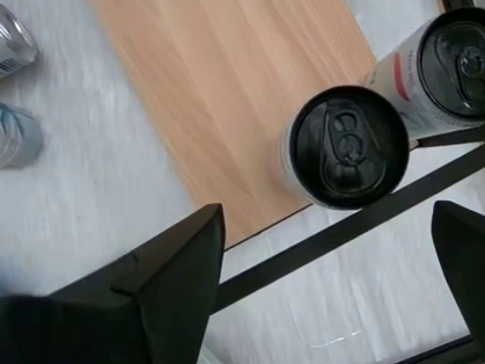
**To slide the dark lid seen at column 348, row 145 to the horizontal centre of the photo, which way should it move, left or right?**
Left.

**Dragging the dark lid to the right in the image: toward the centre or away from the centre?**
Away from the centre.

